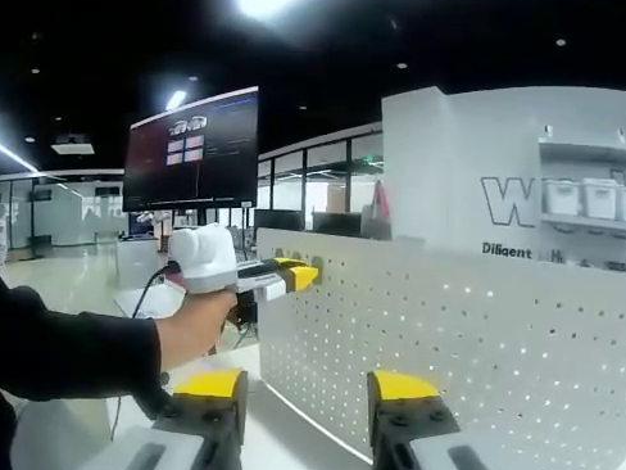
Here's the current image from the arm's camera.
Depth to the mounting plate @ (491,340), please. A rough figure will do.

22 centimetres.

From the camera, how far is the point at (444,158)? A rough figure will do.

244 centimetres.

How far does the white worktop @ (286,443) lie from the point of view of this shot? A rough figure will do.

38 centimetres.

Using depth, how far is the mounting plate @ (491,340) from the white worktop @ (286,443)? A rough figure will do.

39 centimetres.

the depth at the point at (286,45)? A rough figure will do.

206 centimetres.

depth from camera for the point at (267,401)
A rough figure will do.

50 centimetres.

